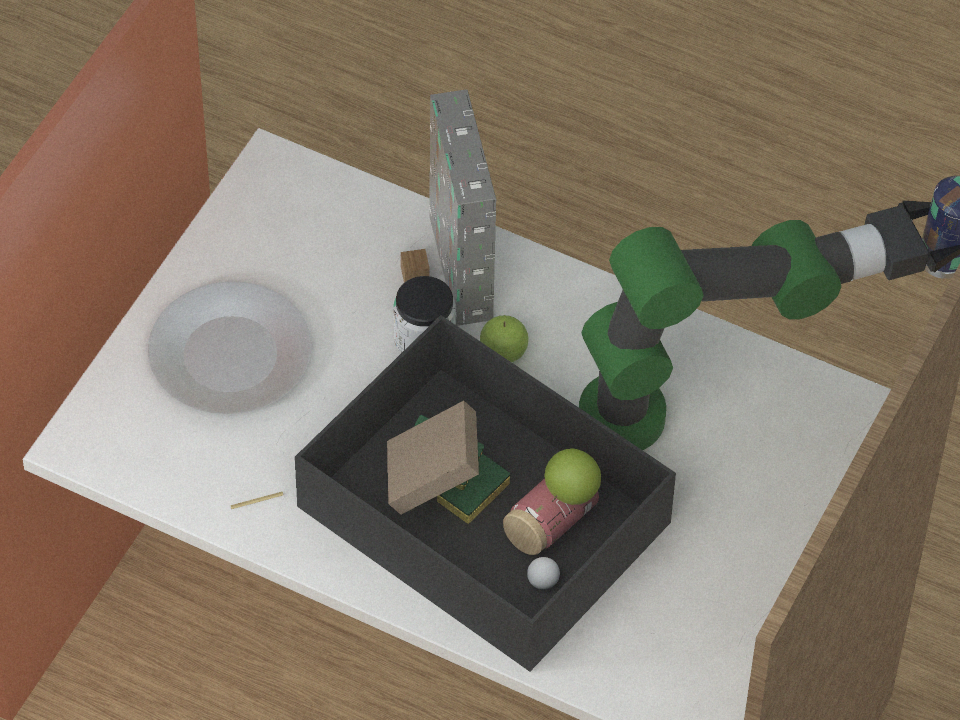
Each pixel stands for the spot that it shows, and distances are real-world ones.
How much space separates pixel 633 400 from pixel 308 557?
481mm

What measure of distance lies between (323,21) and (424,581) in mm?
1872

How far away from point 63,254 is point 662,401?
2.799ft

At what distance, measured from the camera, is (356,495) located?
15.616 ft

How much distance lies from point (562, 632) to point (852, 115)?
1.81 meters

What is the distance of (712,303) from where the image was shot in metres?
5.93

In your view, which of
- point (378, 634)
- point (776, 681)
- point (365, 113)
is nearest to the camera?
point (776, 681)

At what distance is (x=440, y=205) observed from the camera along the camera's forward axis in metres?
4.89

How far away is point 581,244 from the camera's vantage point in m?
6.00

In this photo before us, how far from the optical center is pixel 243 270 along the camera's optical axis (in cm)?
498.0

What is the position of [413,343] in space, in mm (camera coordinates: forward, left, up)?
(4762, 89, 22)

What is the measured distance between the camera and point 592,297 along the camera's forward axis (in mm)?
4960

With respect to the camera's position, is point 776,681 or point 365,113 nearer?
point 776,681

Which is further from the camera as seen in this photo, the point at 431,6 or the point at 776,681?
the point at 431,6

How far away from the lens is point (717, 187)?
607.0 centimetres

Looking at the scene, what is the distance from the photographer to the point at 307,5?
20.660 feet

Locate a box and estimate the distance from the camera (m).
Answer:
(462,206), 4.710 m

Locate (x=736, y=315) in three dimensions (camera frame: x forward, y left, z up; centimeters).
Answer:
(591.3, -42.7, 7.4)
